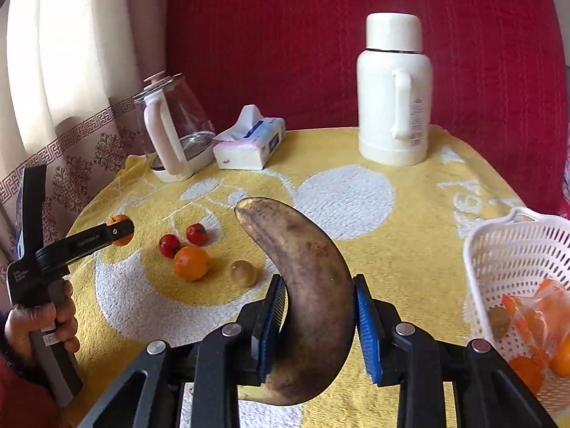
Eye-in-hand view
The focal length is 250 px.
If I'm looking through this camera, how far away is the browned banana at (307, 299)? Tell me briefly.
About 100 millimeters.
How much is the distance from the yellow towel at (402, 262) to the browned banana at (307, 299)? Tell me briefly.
171 millimeters or so.
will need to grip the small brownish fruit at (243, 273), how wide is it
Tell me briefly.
Probably around 26 millimeters.
